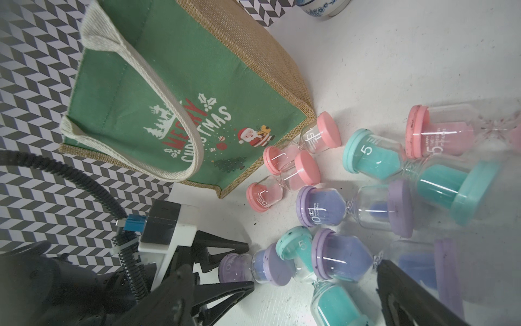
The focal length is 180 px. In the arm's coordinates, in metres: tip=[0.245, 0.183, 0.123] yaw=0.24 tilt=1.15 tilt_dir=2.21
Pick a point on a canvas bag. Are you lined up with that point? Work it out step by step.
Canvas bag: pixel (190, 92)
Going straight down, the gripper lands at: (342, 279)
Gap right in the picture ≈ -0.095 m
Gap up in the picture ≈ 0.176 m
Picture right, in the arm's axes = (cos(yaw), sin(yaw)) = (cos(0.24), sin(0.24)) = (0.971, 0.238)
Picture up, in the arm's axes = (-sin(yaw), cos(yaw)) = (-0.238, 0.971)
Move = gap right · picture right + gap up · picture up = -0.095 · (0.971, 0.238) + 0.176 · (-0.238, 0.971) = (-0.134, 0.148) m
Goal = tip + move = (0.245, 0.183) + (-0.134, 0.148) = (0.111, 0.331) m
Length of the move = √((-0.134)² + 0.148²) = 0.200 m
Lined up (within 0.02 m)? 0.200 ≥ 0.02, so no
